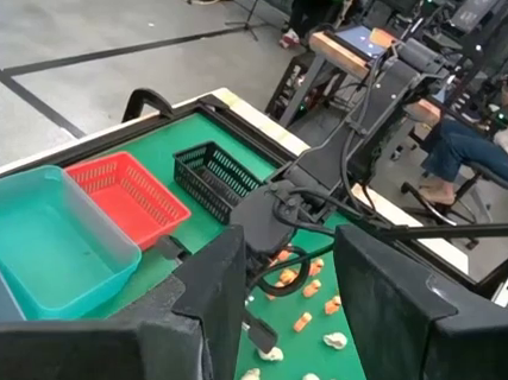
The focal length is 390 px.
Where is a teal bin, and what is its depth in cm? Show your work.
Pixel: (67, 257)
Opposite edges: (4, 178), (99, 304)
Size in pixels = √((99 − 4)² + (304 − 178)²) = 158 px
True size ≈ 19.3 cm
Depth = focal length × true size / size in pixels = 390 × 19.3 / 158 = 47.6 cm
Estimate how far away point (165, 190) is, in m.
0.57
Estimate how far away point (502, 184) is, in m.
2.28
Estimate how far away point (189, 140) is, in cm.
79.9
